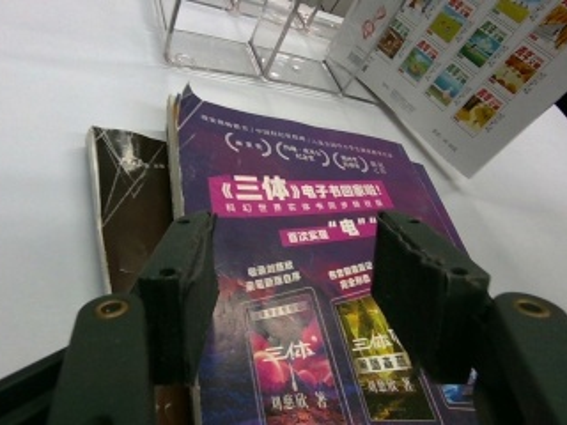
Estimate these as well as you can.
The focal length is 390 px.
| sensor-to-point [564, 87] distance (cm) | 28.3 |
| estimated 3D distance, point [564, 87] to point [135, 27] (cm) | 31.6 |
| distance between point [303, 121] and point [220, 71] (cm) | 7.5 |
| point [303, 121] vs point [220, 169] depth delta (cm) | 10.1 |
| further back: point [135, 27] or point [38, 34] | point [135, 27] |
